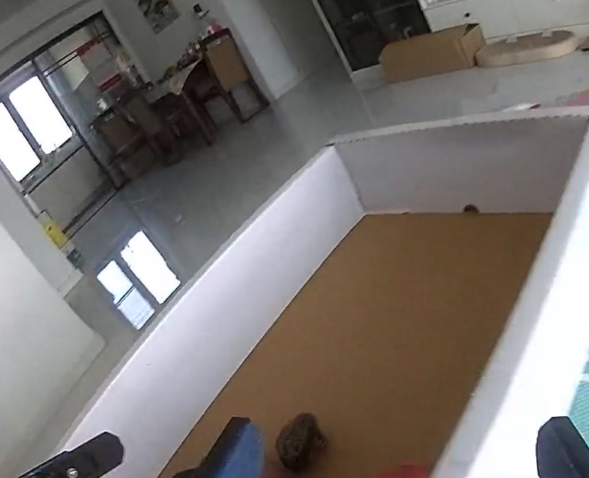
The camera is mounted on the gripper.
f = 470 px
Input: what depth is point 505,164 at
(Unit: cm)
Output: It's about 38.1 centimetres away.
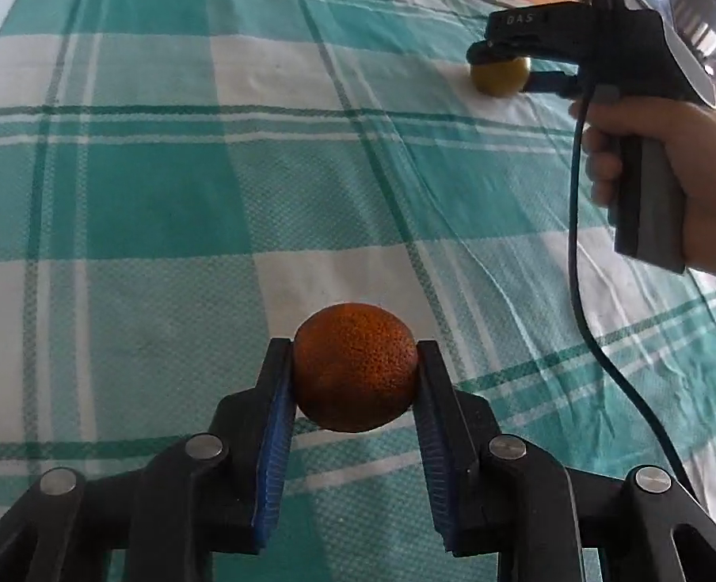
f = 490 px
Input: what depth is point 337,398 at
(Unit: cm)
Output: It's about 11.1 centimetres away.
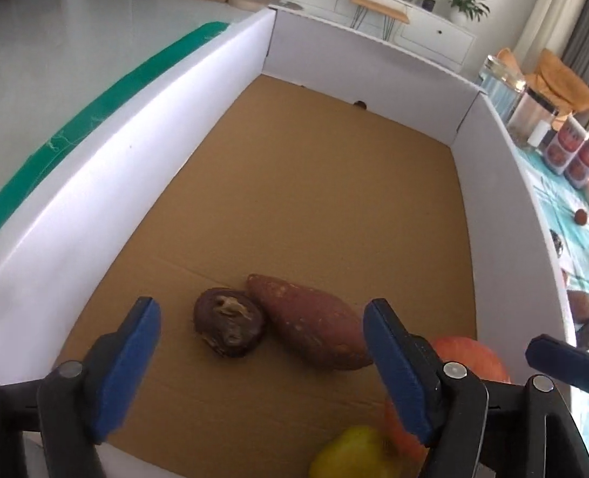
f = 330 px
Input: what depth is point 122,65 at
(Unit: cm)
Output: It's about 138.4 centimetres away.
